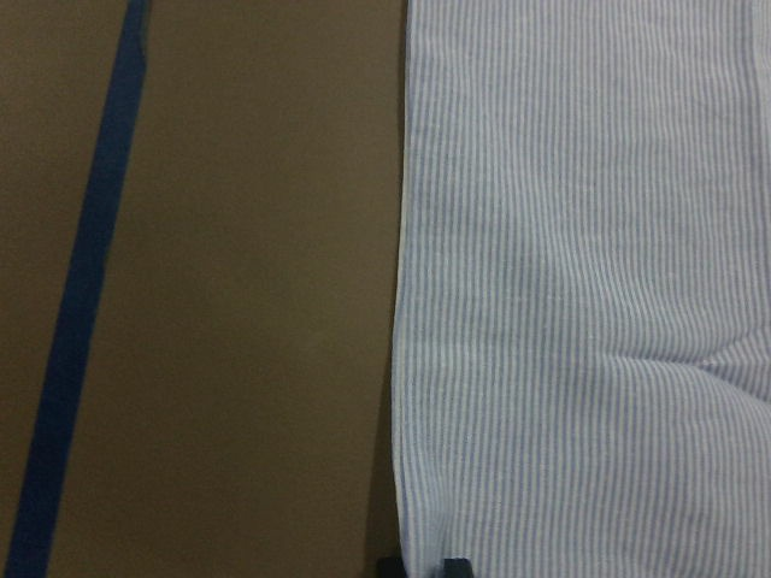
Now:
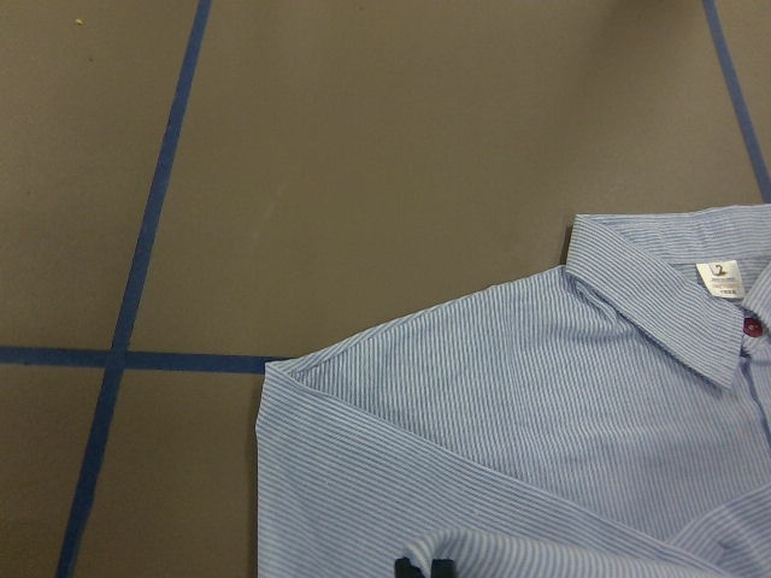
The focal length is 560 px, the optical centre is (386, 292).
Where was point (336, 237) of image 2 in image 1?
out of view
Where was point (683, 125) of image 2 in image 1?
out of view
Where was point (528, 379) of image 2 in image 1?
out of view
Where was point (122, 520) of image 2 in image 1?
out of view
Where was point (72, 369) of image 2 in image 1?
out of view
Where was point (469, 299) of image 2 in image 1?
out of view
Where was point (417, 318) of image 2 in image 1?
out of view
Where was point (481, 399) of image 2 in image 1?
out of view
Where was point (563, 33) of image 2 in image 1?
out of view
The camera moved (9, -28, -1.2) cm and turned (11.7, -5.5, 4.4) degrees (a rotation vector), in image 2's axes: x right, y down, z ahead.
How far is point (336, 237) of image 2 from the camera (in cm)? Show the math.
Match in image 1: out of view, so can't triangulate
Depth ≈ 34.3 cm
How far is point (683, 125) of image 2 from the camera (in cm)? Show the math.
Match in image 1: out of view, so can't triangulate
Depth ≈ 39.1 cm
